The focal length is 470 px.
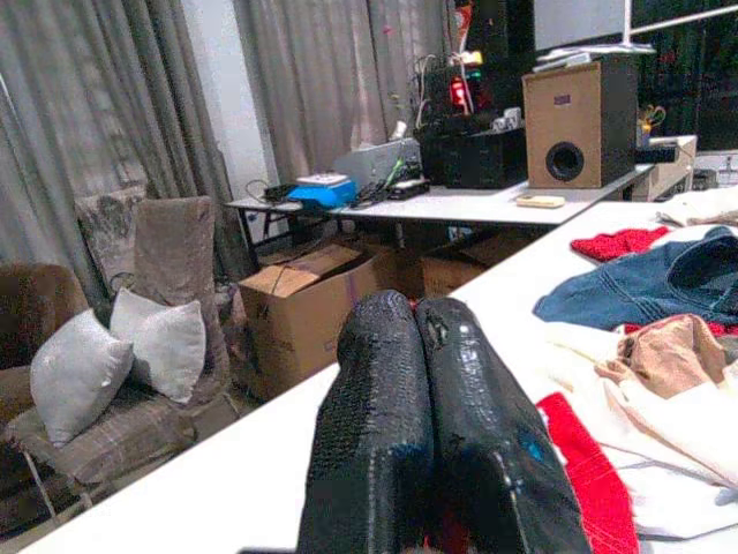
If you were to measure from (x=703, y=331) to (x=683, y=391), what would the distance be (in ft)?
0.214

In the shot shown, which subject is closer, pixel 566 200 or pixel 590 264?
pixel 590 264

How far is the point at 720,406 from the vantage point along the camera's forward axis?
373 millimetres

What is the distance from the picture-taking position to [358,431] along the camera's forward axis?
0.060 meters

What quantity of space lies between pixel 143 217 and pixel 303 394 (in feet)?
2.940

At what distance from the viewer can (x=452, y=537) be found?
0.062m

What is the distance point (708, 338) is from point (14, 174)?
1.906 meters

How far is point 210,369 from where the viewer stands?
3.846ft

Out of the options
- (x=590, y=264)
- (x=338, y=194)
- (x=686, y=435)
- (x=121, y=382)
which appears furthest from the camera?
(x=338, y=194)

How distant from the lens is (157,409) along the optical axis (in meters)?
1.054

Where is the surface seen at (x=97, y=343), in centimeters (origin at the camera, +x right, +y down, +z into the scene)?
(-63.0, 13.8, 105.6)

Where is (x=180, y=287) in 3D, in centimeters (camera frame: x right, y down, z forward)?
(-49.2, 1.4, 118.2)

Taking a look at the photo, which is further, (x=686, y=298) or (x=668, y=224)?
(x=668, y=224)

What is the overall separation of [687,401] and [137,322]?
3.696ft

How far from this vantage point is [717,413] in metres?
0.368

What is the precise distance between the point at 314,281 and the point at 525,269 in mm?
701

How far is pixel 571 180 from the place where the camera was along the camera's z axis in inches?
51.34

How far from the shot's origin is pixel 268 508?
412mm

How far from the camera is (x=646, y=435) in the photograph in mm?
377

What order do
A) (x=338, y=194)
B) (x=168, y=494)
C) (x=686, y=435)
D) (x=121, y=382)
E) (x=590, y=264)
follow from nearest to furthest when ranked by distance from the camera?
(x=686, y=435) < (x=168, y=494) < (x=590, y=264) < (x=121, y=382) < (x=338, y=194)

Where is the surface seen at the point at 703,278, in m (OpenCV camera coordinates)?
(0.385, -0.005, 0.546)

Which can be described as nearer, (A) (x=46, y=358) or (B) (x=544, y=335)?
(B) (x=544, y=335)

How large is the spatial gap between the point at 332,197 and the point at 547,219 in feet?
2.334
